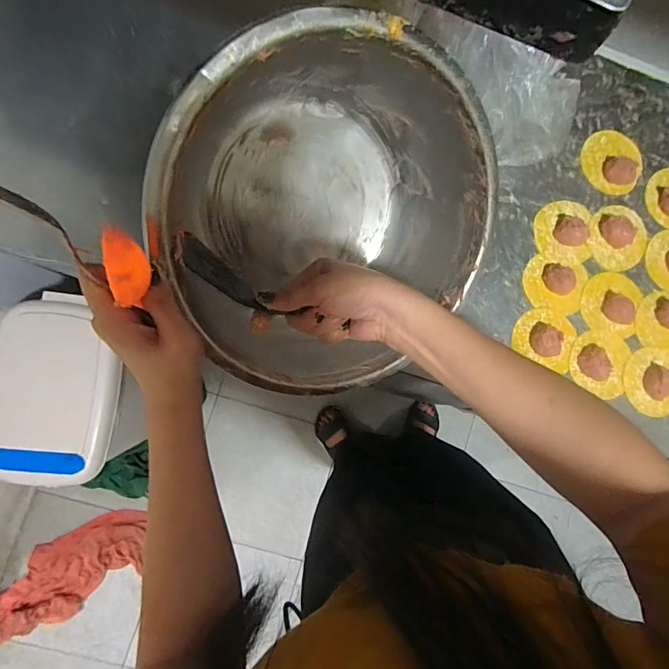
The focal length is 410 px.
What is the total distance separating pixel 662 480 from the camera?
235 millimetres

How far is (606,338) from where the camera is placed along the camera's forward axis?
1.639ft

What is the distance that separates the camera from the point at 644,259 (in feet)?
1.705

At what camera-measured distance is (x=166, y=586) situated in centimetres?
30.9

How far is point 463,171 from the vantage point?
0.382m

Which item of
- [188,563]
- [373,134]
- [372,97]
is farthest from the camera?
[373,134]

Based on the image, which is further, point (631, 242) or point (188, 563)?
point (631, 242)

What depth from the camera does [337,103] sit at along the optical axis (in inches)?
15.51

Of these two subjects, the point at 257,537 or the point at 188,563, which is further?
the point at 257,537

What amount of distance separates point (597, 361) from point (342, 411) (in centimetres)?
86.8

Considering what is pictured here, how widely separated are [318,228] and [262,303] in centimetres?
14.7

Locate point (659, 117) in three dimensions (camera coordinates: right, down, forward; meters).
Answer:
(0.436, -0.291, 0.530)

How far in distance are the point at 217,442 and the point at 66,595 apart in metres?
0.544

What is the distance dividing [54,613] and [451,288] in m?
1.363

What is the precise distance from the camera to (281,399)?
1298 mm

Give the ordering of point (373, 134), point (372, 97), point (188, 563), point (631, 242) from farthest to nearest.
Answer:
point (631, 242), point (373, 134), point (372, 97), point (188, 563)

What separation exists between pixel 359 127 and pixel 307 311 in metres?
0.206

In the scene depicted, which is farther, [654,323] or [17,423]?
[17,423]

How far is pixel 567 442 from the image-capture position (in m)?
0.260

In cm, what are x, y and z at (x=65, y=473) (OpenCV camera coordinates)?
(-52.2, 27.2, 83.9)

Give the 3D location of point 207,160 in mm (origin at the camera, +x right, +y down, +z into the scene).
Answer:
(-112, -156, 381)

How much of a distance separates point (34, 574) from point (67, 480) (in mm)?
578

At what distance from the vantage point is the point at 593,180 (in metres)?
0.520
